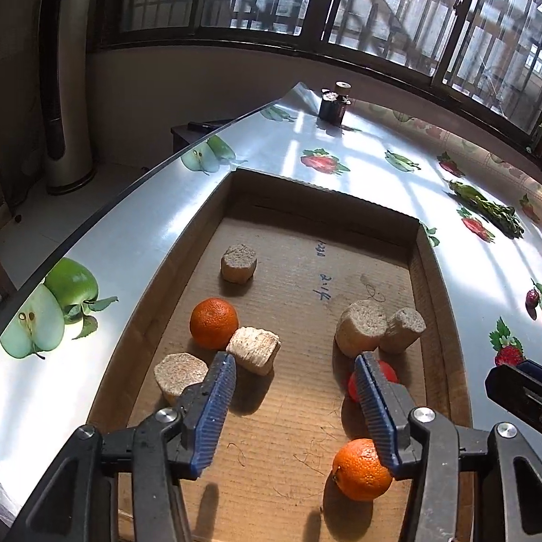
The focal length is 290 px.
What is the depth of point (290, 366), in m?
0.18
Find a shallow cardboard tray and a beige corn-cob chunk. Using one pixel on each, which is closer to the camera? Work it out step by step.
Shallow cardboard tray: at (266, 510), depth: about 11.9 cm
Beige corn-cob chunk: at (253, 348), depth: about 15.6 cm
Comparison: 11.9 < 15.6
Closer: shallow cardboard tray
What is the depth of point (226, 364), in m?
0.11
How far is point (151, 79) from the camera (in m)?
1.12
